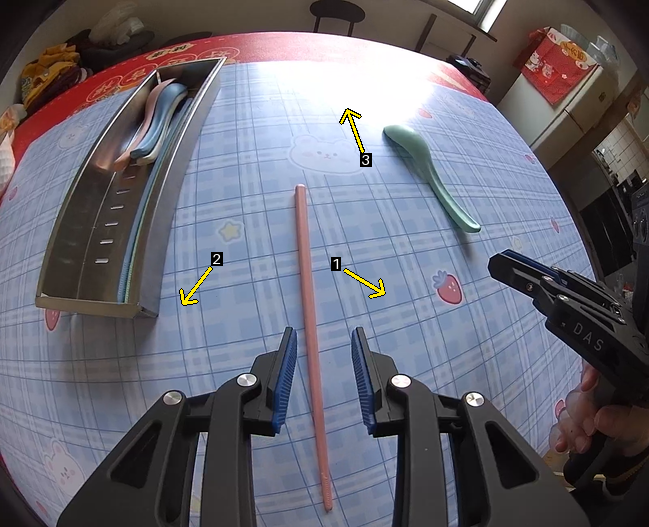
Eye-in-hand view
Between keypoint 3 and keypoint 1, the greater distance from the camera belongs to keypoint 3.
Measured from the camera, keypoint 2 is fourteen centimetres away.
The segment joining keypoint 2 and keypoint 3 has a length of twenty-five centimetres.
